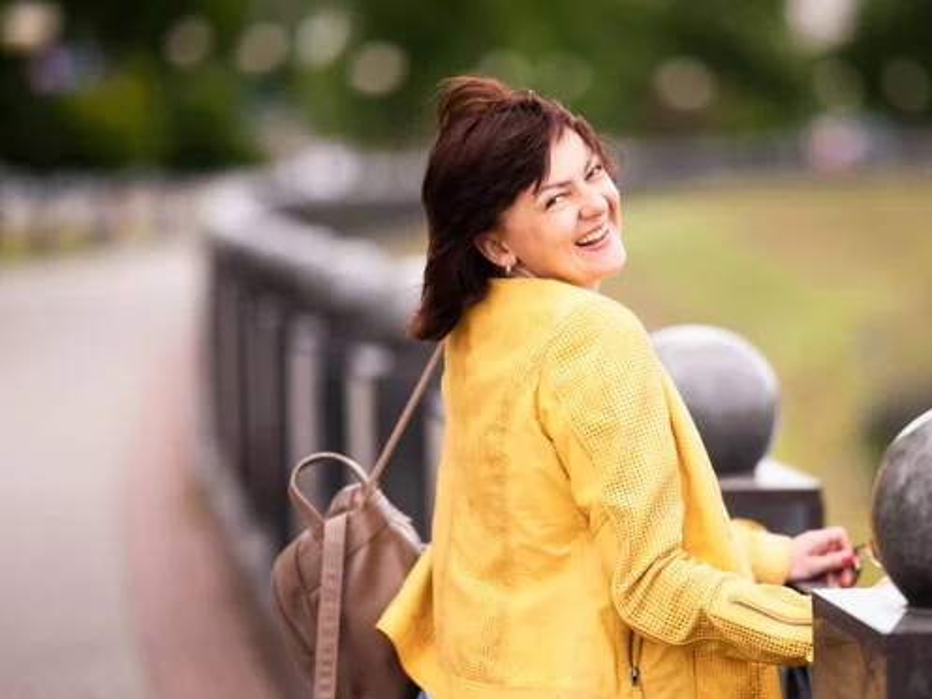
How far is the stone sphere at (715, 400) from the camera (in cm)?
566.7
